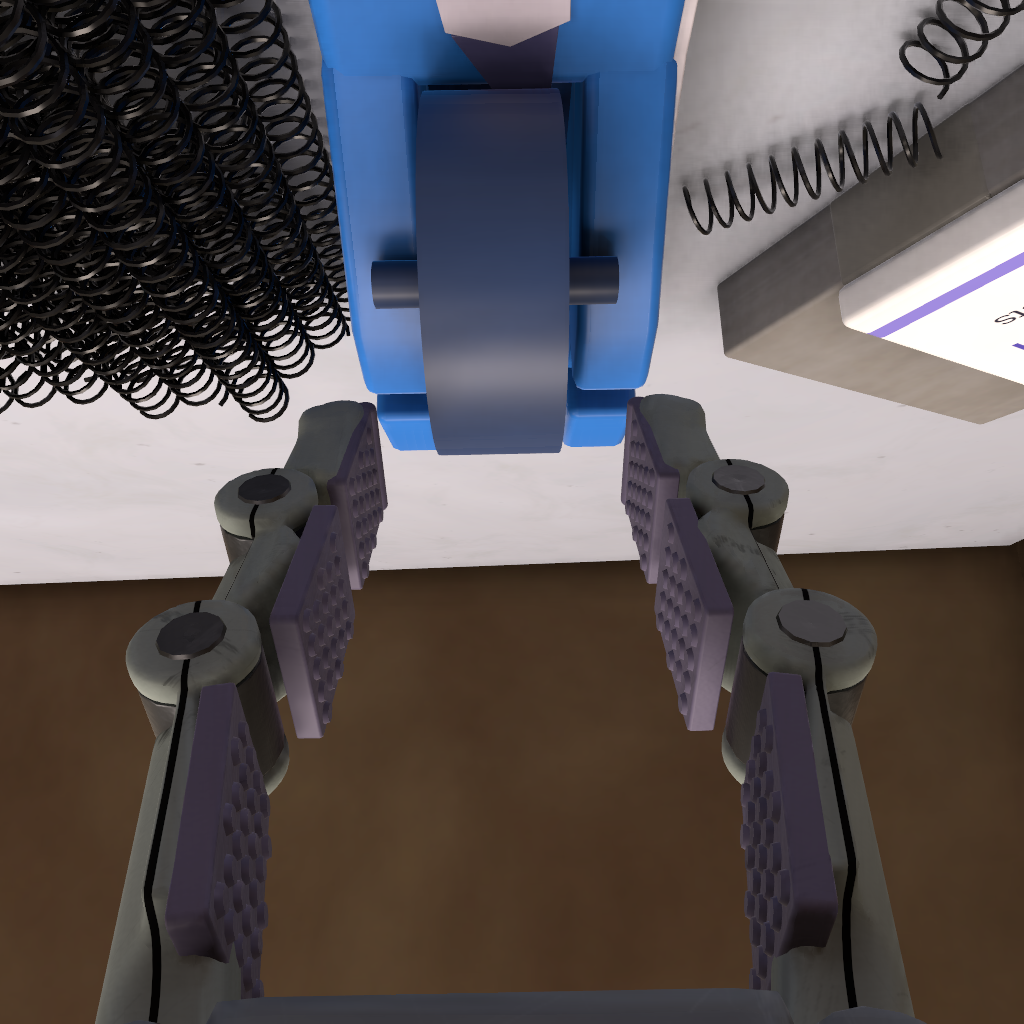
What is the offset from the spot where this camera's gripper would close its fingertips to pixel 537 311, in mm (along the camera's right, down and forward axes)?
(6, -33, 2)

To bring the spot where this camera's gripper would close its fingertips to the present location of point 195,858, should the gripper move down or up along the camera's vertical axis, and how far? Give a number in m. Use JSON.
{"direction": "down", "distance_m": 0.033}

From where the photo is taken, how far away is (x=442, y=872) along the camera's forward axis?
69.3cm

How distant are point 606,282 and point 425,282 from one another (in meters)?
0.048

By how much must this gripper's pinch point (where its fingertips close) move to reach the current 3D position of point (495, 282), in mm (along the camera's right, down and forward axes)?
(-1, -38, 0)

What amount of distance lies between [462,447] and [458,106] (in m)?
0.064

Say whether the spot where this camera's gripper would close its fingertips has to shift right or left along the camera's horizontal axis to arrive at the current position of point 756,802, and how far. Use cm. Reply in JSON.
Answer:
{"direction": "right", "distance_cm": 2.8}

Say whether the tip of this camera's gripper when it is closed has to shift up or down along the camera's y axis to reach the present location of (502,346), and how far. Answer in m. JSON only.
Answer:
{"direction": "up", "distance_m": 0.028}

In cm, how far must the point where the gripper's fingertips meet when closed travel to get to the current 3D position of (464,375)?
2.5

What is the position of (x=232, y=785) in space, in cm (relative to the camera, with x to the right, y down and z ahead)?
(-2.9, 2.8, 8.3)

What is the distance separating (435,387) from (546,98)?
0.057 m

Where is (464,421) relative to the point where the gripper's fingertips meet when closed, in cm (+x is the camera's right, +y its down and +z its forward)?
(-0.8, -1.6, 1.7)

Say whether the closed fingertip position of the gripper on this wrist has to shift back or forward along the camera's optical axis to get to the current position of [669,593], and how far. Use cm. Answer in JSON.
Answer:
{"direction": "back", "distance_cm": 2.4}

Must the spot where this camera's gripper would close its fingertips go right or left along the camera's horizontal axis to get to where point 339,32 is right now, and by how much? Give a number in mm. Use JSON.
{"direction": "left", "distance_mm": 30}

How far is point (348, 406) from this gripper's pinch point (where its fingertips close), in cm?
3.2

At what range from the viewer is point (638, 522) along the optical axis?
0.143 m

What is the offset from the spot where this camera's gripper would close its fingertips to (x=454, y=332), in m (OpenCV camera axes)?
(-0.009, -0.030, 0.003)

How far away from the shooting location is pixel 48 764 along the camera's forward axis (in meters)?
0.745

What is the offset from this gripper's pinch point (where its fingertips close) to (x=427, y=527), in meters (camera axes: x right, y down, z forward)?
(-0.062, 0.013, 0.473)

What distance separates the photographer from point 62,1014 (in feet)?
2.249
